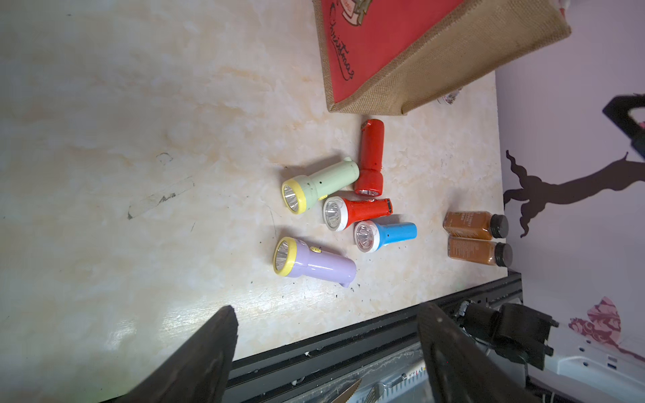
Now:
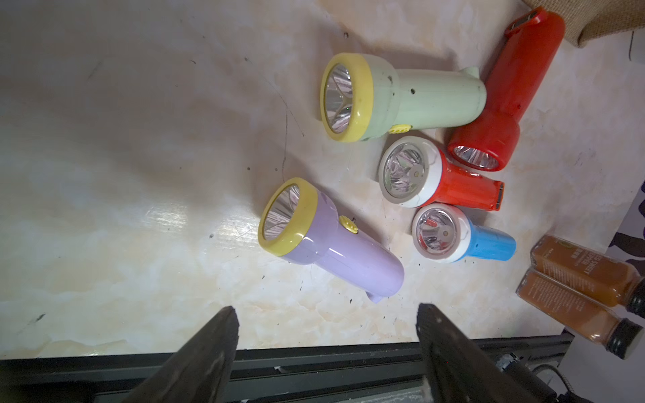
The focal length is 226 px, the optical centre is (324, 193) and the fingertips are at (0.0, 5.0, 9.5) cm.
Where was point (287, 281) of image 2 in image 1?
[296, 295]
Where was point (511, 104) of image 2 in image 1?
[372, 164]
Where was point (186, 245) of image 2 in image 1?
[241, 291]
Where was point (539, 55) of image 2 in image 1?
[376, 139]
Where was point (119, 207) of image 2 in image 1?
[209, 281]
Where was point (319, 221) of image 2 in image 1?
[300, 253]
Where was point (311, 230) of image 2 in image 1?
[297, 259]
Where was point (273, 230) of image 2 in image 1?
[280, 265]
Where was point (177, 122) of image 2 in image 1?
[226, 234]
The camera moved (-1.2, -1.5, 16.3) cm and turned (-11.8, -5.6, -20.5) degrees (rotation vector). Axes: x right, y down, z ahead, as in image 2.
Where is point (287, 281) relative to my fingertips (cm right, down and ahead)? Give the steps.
Match in image 1: (296, 295)
Lens distortion: small, but non-square pixels can throw off triangulation
Depth by eye ~ 17.7 cm
Right of the camera ~ -3.0 cm
Down from the camera ~ 6.5 cm
From the fingertips = (right, down, depth) - fingertips = (-3.0, 6.5, 17.7) - (0.0, 5.0, 9.5) = (-3.0, 1.5, 8.2) cm
Between the fingers? no
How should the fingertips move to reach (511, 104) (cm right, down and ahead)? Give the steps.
Match in image 1: (372, 164)
Lens distortion: small
Without the rotation = (372, 164) rotated by (11.8, 5.6, 20.5) degrees = (414, 139)
Shift in x = 414 - 511 = -97 px
Pixels from centre = 414 - 324 = 90 px
Depth = (focal length * move right - pixels from centre * move ahead) / shift = (226 * (-1.2) - 90 * 16.3) / (-97) = (-271.2 - 1467) / (-97) = -1738.2 / (-97) = 17.9 cm
Right of the camera ~ 14.8 cm
Down from the camera ~ -6.7 cm
From the fingertips = (right, down, depth) - fingertips = (14.8, -6.7, 17.9) - (0.0, 5.0, 9.5) = (14.8, -11.7, 8.4) cm
Between the fingers? no
